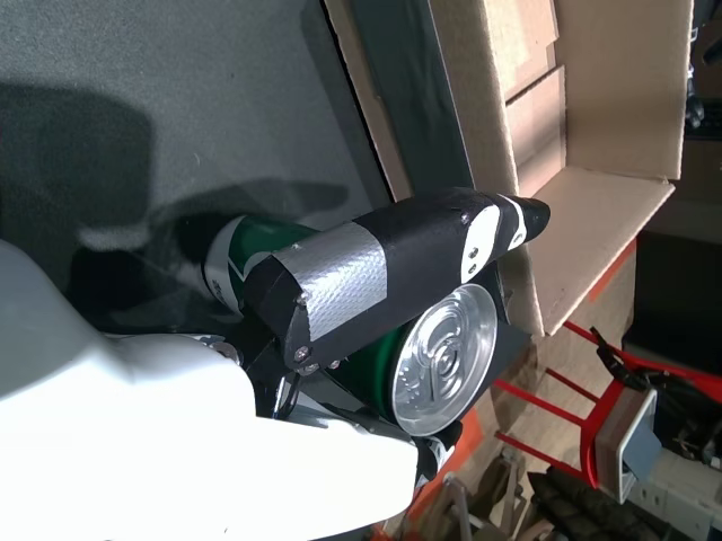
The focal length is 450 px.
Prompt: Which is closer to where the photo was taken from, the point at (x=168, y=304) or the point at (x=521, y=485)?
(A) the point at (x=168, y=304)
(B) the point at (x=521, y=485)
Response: (A) the point at (x=168, y=304)

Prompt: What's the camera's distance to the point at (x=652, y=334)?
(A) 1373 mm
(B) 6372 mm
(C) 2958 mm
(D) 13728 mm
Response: (C) 2958 mm

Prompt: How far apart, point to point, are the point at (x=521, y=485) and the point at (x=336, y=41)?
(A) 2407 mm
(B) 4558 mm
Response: (A) 2407 mm

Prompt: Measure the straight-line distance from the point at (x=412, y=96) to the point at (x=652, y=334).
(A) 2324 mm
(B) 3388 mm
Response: (B) 3388 mm

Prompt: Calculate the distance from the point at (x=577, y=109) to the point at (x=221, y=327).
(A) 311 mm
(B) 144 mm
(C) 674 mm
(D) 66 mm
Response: (A) 311 mm

